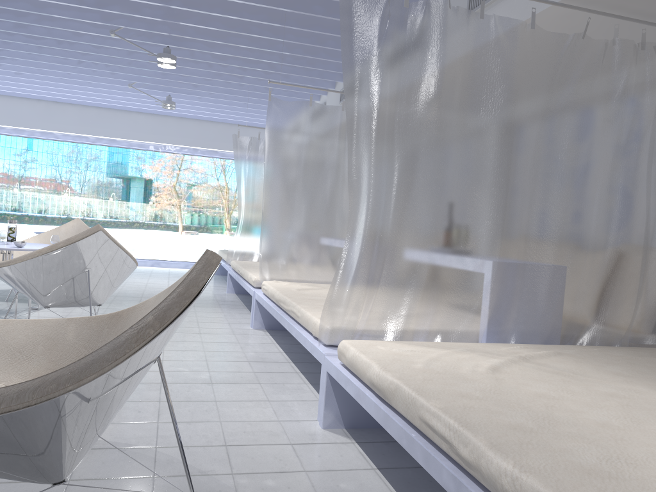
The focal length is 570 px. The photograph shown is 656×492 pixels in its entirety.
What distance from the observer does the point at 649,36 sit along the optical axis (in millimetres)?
3039

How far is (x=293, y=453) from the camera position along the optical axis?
6.88 feet

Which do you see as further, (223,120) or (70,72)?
(223,120)

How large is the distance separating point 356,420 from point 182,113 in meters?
7.70

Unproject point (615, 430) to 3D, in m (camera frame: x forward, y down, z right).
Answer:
(1.39, 0.45, 0.70)

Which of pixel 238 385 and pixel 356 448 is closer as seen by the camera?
pixel 356 448

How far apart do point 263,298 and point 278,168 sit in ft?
3.58

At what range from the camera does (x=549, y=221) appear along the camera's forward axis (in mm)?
2706

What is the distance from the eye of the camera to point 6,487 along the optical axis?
1.68 metres

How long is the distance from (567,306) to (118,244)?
2.63 metres

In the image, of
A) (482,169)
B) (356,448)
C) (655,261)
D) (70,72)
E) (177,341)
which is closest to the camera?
(356,448)

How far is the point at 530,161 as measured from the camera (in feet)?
8.85

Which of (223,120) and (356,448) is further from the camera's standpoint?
(223,120)

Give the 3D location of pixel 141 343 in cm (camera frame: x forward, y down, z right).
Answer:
(121, 21, -40)

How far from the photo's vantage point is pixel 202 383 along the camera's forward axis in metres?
2.91

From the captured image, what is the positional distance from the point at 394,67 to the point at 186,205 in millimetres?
9026

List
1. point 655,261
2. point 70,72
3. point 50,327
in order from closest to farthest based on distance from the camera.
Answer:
point 50,327 < point 655,261 < point 70,72

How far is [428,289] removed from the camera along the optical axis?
2.52 meters

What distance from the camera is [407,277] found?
8.24 ft

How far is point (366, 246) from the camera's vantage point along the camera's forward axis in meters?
2.42

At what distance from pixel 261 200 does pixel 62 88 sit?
11.0 feet

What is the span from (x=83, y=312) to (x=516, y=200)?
3.58 meters

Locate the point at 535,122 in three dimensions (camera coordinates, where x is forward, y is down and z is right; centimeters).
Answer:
(269, -58, 99)
